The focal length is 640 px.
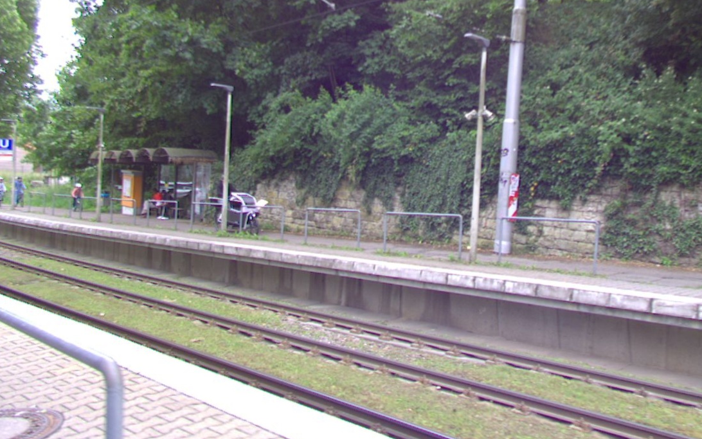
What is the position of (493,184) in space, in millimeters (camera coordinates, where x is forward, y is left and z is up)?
(14448, -3291, 777)

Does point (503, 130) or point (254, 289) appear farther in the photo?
point (254, 289)

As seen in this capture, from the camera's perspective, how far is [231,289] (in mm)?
17105

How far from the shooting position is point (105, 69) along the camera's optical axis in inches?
1205

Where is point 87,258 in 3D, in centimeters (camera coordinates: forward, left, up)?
(2445, 930, -128)

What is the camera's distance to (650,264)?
11685mm

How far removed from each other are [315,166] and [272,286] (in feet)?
15.8

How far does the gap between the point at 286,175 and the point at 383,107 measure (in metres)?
4.70

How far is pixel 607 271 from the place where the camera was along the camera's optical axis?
1126 centimetres

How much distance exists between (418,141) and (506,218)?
13.1 ft

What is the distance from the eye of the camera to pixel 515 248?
14.0 metres

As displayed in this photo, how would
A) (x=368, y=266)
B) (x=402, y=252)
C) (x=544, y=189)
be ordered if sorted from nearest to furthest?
(x=368, y=266) < (x=544, y=189) < (x=402, y=252)

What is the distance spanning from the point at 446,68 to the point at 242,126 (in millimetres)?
12212

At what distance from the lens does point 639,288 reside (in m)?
9.27

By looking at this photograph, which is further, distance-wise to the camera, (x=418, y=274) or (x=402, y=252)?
(x=402, y=252)

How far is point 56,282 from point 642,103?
1532 cm

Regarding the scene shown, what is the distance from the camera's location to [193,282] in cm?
1842

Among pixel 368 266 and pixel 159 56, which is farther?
pixel 159 56

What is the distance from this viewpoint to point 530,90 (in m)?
14.8

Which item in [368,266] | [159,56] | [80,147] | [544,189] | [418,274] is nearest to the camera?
[418,274]

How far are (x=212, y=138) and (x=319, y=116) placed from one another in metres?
8.79

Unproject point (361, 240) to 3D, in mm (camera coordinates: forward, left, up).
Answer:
(17798, -346, -551)

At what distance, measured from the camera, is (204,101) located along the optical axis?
77.1 ft
